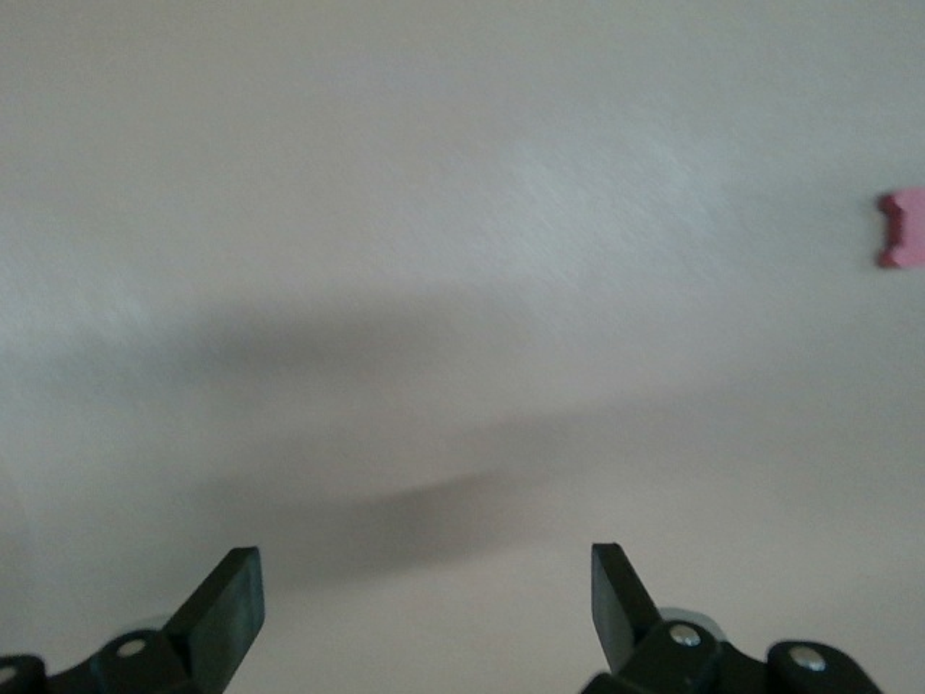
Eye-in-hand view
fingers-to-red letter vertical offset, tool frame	Up 101 mm
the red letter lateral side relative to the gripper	Right
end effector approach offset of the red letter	79 mm
